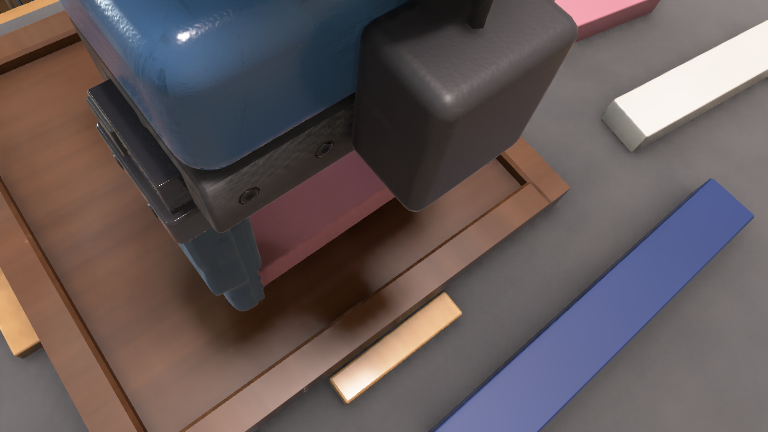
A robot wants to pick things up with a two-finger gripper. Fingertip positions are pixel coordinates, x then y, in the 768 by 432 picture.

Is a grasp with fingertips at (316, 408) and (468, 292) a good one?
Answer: Yes

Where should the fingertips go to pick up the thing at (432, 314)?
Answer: [[371, 313], [424, 382]]

